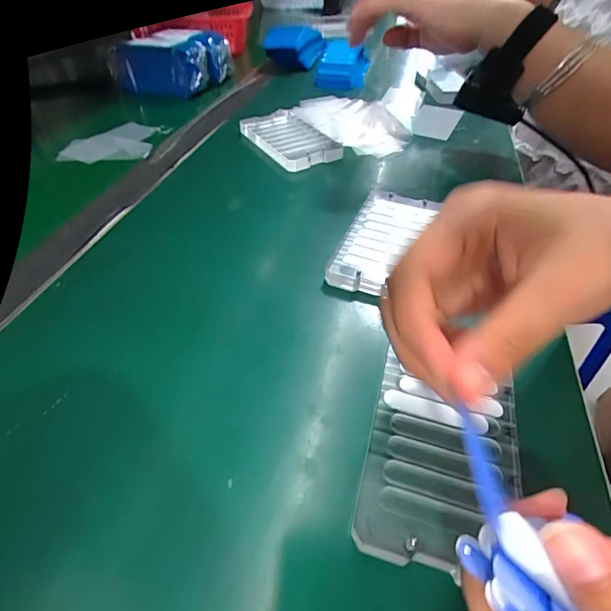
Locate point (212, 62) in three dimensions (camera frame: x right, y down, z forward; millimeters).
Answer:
(-136, -357, 545)

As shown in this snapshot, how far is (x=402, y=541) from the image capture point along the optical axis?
0.15 metres

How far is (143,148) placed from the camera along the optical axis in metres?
0.41

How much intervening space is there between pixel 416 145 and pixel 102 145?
1.166ft

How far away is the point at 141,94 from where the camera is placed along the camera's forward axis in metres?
0.54

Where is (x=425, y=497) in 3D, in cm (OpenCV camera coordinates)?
(5.2, 8.4, 16.2)

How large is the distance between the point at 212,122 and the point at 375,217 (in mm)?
285

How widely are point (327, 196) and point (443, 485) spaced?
0.27 metres

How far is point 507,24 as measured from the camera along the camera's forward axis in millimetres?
411

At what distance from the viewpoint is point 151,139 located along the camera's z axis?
444mm

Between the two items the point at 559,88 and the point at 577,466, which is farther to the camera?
the point at 559,88

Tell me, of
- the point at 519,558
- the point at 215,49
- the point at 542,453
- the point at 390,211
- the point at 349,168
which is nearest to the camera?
the point at 519,558

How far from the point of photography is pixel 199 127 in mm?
451

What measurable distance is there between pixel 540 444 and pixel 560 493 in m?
0.06

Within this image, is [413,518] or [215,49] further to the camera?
[215,49]

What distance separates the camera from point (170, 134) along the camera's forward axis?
17.86 inches

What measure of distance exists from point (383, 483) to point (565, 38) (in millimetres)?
406

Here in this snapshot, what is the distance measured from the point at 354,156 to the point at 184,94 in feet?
0.97

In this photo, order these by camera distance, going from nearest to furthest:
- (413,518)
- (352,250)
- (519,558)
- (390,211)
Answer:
1. (519,558)
2. (413,518)
3. (352,250)
4. (390,211)

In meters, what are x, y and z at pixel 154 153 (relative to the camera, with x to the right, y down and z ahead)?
(-0.166, -0.167, 0.407)

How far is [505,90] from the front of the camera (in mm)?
387

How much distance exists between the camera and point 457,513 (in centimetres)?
15.7

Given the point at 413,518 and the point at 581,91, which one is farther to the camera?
the point at 581,91
